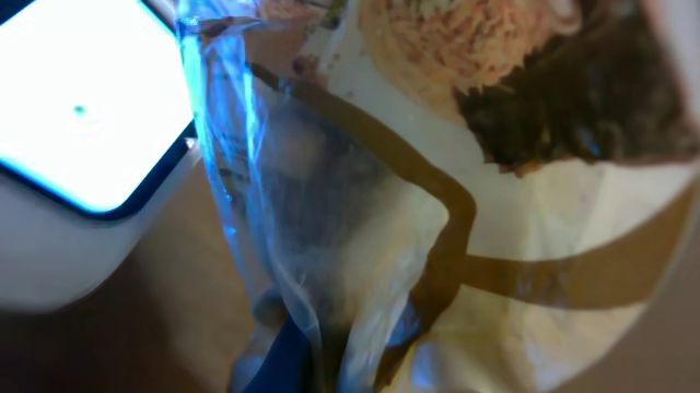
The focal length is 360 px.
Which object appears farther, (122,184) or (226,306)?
(226,306)

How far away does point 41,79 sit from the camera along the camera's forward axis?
0.375 ft

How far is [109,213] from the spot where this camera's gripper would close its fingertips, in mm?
96

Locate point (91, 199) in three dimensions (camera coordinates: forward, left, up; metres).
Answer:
(0.124, 0.090, -0.002)

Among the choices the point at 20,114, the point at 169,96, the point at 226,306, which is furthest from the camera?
the point at 226,306

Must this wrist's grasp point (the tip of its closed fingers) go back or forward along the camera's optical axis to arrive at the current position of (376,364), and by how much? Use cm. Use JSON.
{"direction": "back", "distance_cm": 3.2}

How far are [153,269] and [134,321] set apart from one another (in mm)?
28

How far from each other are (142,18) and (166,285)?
13.8 cm

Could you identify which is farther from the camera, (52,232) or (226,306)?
(226,306)

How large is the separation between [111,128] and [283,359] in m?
0.112

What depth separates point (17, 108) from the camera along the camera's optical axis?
11.1 cm

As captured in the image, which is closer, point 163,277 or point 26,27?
point 26,27

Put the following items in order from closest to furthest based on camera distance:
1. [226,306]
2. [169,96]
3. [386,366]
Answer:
[386,366] < [169,96] < [226,306]

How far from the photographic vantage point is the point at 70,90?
4.72 inches

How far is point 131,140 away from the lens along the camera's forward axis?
0.436ft

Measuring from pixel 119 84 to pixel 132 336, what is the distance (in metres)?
0.127

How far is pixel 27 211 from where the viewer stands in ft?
0.374

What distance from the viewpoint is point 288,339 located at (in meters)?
0.072

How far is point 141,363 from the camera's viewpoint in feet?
0.591

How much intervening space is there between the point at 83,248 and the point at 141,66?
0.070m

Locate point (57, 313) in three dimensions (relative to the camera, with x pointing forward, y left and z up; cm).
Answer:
(15.8, 13.0, -5.4)

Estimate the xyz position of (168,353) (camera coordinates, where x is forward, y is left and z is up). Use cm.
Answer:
(19.2, 9.7, -8.6)

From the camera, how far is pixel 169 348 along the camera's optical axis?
193 millimetres

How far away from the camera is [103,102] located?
12.6 centimetres

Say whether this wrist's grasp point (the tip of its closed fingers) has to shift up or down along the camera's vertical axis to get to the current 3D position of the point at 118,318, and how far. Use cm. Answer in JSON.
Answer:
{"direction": "down", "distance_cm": 2.8}

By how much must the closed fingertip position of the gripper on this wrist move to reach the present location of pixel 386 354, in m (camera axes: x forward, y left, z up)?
(-0.028, -0.008, 0.005)

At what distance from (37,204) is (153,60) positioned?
65 mm
